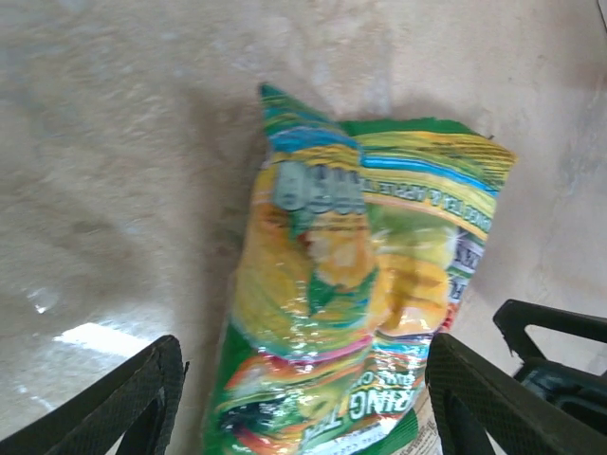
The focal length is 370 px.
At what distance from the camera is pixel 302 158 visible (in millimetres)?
95

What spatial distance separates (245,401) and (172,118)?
81 mm

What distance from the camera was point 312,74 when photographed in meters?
0.12

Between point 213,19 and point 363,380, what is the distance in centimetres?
12.9

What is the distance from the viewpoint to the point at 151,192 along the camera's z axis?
10.1 cm

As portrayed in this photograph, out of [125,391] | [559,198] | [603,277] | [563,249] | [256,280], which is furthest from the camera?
[603,277]

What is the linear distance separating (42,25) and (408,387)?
0.528 ft

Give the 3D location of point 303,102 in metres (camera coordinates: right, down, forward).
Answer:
(0.001, -0.040, 0.120)

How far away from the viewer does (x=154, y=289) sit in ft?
0.36

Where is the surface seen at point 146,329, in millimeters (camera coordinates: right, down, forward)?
(-47, 32, 112)

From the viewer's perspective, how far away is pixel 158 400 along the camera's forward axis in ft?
0.27

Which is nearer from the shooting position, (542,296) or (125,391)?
(125,391)

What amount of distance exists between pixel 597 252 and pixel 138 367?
1.443 feet

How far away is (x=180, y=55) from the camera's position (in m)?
0.10

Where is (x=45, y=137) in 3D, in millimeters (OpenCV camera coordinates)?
(-58, -20, 84)

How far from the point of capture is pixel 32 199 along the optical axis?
8.6cm

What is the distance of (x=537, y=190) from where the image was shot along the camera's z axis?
0.24 m

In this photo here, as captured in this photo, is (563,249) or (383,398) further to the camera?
(563,249)

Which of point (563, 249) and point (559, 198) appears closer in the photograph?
point (559, 198)

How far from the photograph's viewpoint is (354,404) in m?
0.14

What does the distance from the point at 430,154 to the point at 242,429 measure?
109mm

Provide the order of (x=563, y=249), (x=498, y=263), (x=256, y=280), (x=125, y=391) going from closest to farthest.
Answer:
1. (x=125, y=391)
2. (x=256, y=280)
3. (x=498, y=263)
4. (x=563, y=249)

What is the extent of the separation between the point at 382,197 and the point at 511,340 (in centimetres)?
12.2
